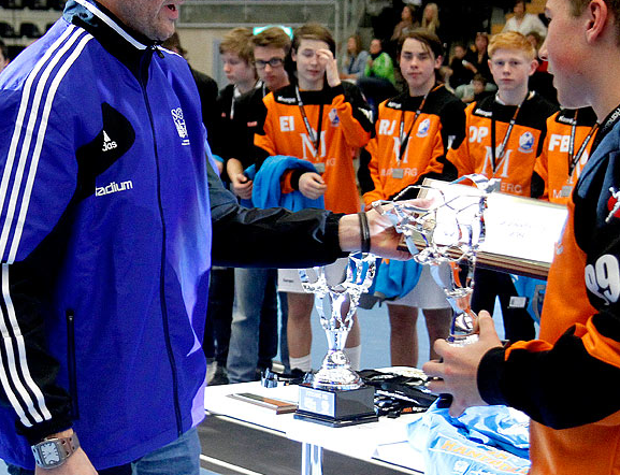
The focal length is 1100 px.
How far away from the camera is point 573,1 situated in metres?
1.56

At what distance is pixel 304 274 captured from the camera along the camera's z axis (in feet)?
10.9

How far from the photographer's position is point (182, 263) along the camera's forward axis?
2.01 meters

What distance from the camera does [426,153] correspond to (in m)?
5.43

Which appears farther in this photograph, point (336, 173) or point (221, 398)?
point (336, 173)

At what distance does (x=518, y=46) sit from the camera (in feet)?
18.0

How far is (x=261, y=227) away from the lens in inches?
91.1

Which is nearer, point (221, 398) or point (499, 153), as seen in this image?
point (221, 398)

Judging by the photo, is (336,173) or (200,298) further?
(336,173)

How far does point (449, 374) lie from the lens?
160 cm

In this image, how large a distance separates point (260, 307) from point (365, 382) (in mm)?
2360

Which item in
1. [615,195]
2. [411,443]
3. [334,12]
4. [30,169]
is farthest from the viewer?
[334,12]

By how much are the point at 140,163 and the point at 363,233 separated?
61 cm

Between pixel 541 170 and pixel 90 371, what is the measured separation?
3.82 meters

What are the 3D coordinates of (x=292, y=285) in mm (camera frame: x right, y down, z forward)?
(-86, 240, 5511)

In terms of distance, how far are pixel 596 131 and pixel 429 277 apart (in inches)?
144

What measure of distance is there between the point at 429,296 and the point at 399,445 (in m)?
2.44

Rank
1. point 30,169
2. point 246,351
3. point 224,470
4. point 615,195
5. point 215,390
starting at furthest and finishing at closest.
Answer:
point 246,351
point 224,470
point 215,390
point 30,169
point 615,195

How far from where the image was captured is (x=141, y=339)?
1.92m

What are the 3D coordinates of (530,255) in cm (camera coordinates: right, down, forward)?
(55, 4, 272)

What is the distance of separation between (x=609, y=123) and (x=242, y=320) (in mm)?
4127

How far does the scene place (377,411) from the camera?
10.2 feet

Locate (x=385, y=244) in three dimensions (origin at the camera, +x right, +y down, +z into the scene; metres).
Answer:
(0.16, 0.02, 2.37)
